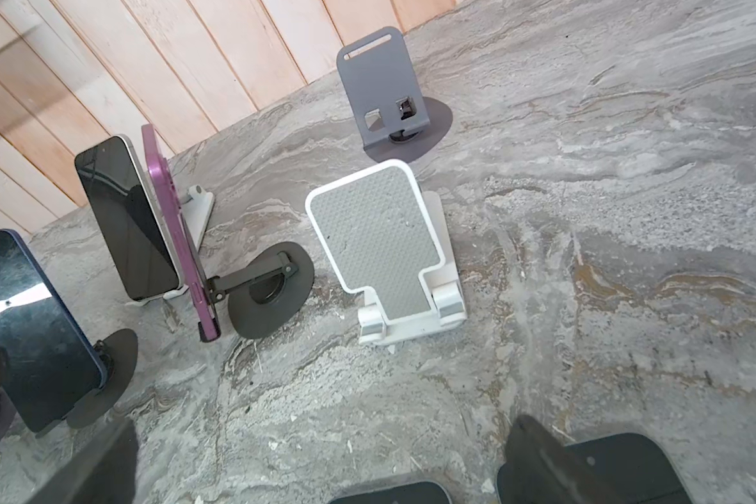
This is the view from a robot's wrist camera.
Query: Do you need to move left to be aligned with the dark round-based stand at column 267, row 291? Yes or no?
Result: yes
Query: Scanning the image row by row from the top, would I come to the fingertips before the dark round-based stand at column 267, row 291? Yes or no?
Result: no
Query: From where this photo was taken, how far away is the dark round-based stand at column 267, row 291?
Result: 35.6 cm
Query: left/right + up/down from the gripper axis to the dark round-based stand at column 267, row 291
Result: 4.0 cm to the left and 13.9 cm down
